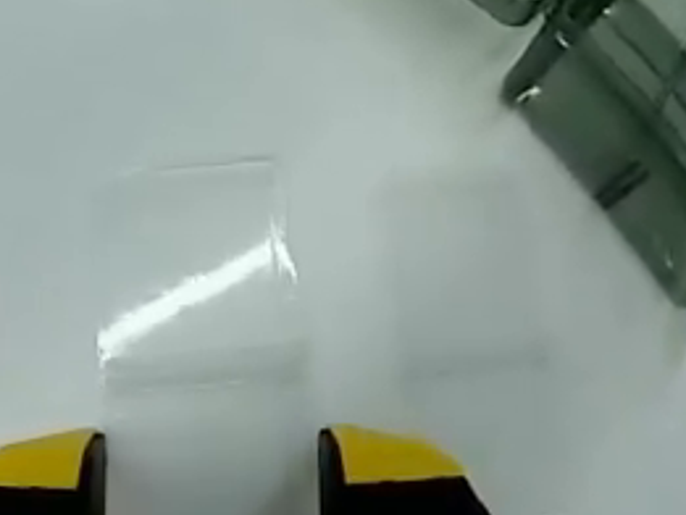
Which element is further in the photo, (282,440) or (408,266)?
(408,266)

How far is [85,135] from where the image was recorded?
142 mm

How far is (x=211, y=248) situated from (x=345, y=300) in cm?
3.8

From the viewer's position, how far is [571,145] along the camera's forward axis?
191mm

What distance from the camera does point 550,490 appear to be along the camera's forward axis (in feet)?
0.483

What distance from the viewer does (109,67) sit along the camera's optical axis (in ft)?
0.498

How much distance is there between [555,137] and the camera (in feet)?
0.626

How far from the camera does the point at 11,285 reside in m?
0.123

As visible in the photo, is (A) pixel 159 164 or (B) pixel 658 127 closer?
(A) pixel 159 164

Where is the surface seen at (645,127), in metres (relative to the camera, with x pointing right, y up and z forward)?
(0.135, 0.050, 0.211)

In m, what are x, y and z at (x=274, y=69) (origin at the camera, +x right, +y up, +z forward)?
(-0.020, 0.059, 0.167)

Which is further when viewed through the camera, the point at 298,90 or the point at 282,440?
the point at 298,90

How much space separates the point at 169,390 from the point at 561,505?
0.119m

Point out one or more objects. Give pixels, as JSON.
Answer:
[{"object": "clear divider", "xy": [201, 277]}]

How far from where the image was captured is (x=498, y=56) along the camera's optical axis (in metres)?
0.198

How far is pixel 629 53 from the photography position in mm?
227

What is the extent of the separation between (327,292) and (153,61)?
89mm

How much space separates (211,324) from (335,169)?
5.8 cm
